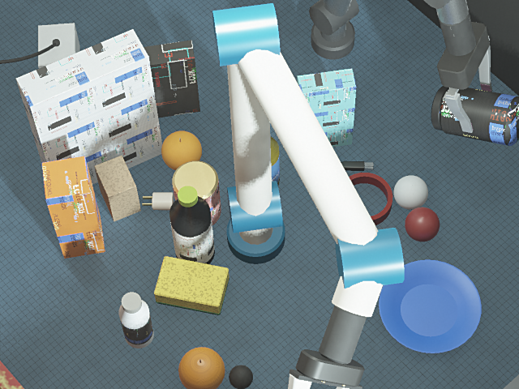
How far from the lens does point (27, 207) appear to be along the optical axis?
2407 mm

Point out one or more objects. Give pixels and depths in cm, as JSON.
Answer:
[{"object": "ball", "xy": [422, 224], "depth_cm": 231.6}]

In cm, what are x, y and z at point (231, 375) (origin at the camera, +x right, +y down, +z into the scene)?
(-4.3, 28.0, 222.3)

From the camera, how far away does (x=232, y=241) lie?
7.642ft

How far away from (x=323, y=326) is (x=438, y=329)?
0.183 meters

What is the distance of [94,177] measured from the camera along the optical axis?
2.407 meters

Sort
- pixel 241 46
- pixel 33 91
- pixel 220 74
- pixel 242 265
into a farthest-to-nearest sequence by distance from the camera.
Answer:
1. pixel 220 74
2. pixel 242 265
3. pixel 33 91
4. pixel 241 46

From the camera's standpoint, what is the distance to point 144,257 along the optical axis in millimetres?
2358

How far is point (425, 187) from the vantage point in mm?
2357

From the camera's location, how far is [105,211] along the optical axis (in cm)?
240.0

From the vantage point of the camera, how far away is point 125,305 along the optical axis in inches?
85.62

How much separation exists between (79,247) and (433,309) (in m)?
0.579

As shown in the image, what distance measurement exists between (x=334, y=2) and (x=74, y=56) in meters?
0.469

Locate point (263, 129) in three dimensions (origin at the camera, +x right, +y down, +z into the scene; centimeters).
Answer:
(0.5, -9.2, 202.8)

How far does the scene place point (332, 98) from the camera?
2.313 metres

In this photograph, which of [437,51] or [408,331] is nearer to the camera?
[408,331]

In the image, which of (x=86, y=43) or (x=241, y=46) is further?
(x=86, y=43)

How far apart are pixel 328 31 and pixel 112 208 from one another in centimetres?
48.1
